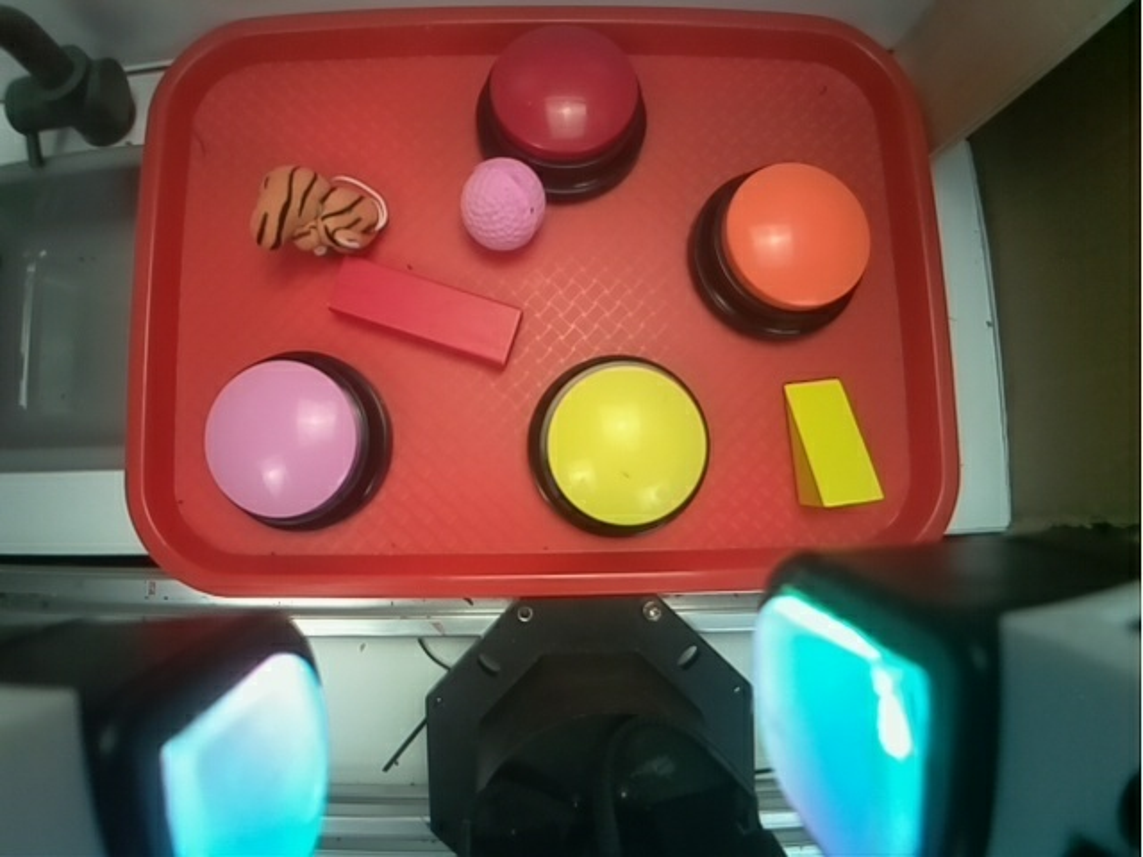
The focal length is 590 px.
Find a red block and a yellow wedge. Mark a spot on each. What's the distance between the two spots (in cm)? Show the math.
Red block: at (425, 313), depth ≈ 28.9 cm
Yellow wedge: at (831, 445), depth ≈ 28.9 cm
Difference across the image ≈ 21.1 cm
Depth difference = 28.9 − 28.9 = 0.0 cm
Straight-line distance = √(difference across the image² + depth difference²) = √(21.1² + 0.0²) = 21.1 cm
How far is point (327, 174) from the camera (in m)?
0.31
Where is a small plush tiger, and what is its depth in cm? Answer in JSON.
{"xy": [317, 213], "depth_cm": 27.6}
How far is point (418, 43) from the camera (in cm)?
30.6
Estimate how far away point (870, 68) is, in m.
0.31
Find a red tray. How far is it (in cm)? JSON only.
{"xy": [181, 268], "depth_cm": 30.0}
